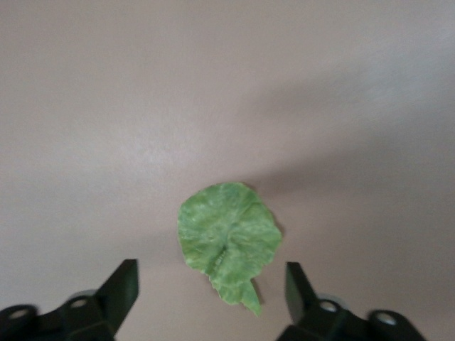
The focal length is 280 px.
From the lens, the leaf at (229, 237) is about 30 cm away.
Side to side, the width of the leaf at (229, 237) is about 11 cm.
